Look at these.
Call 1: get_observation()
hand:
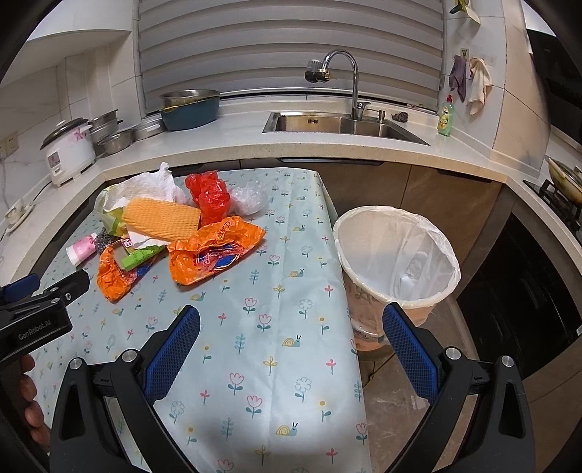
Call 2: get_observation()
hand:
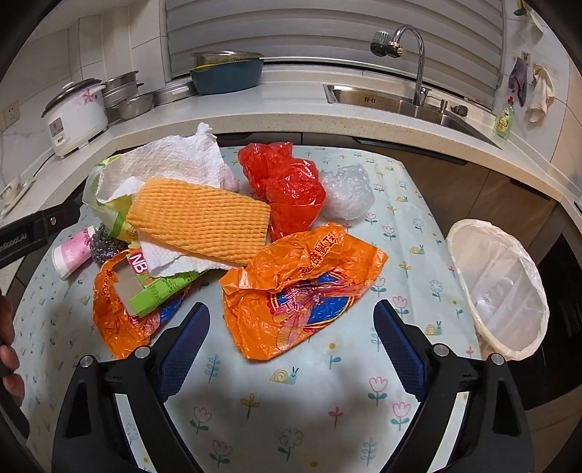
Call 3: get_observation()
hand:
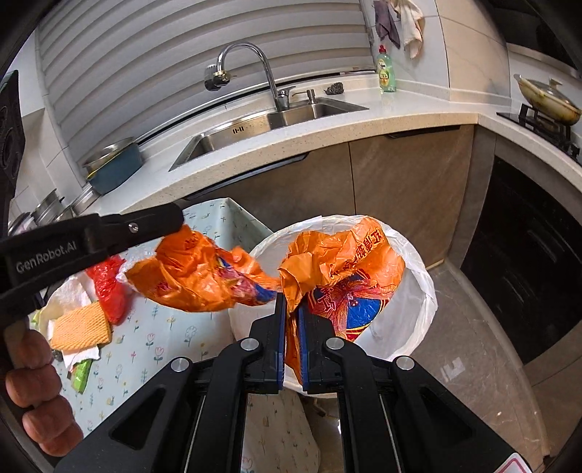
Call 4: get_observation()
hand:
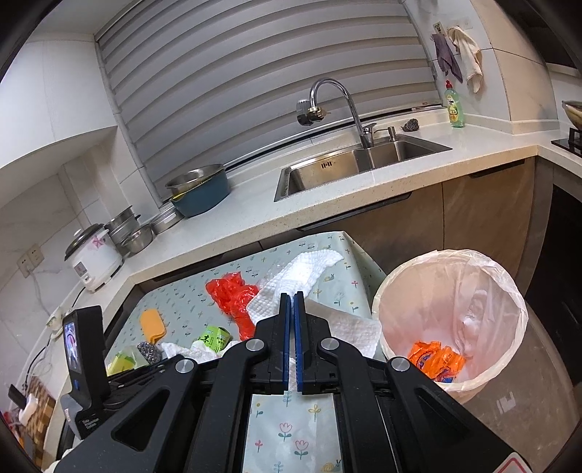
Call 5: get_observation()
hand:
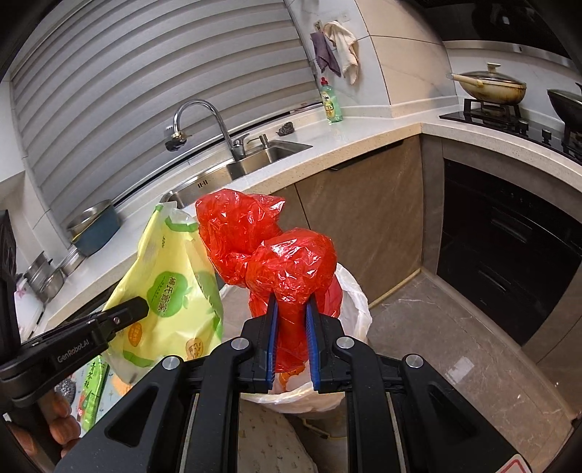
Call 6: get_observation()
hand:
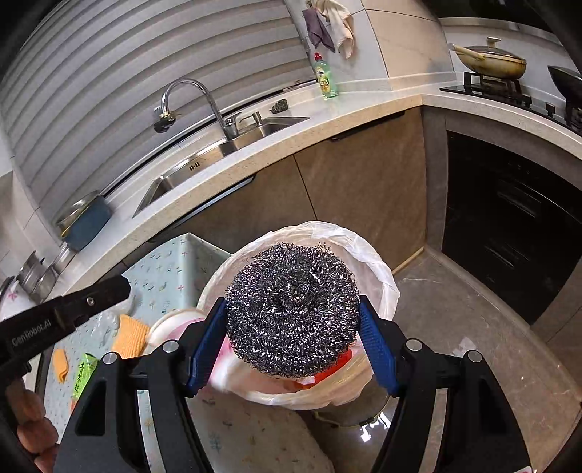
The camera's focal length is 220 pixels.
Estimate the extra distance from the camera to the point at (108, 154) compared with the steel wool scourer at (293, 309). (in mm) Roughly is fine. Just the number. 628
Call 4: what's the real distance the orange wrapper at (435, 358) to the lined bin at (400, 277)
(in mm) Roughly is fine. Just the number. 230
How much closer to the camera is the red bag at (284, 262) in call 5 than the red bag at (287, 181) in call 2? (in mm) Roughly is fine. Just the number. 95
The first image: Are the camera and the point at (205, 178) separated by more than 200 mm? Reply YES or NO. YES
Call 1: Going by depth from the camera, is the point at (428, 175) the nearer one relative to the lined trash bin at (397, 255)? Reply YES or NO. NO
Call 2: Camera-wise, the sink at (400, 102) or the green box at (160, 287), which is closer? green box
